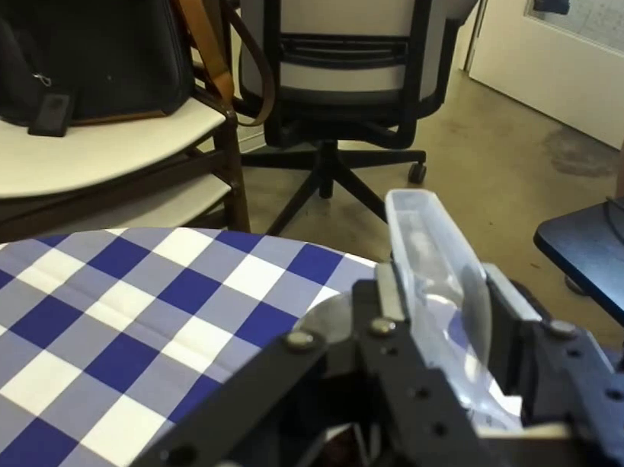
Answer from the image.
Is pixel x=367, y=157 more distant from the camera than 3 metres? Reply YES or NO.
NO
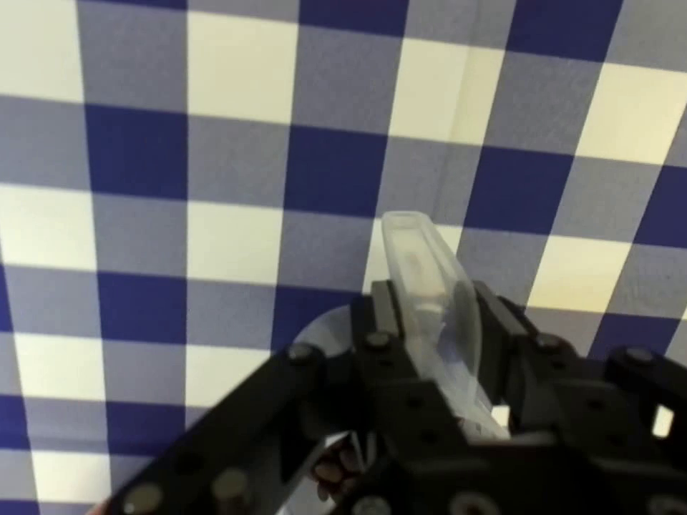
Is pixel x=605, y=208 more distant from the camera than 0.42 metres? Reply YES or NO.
NO
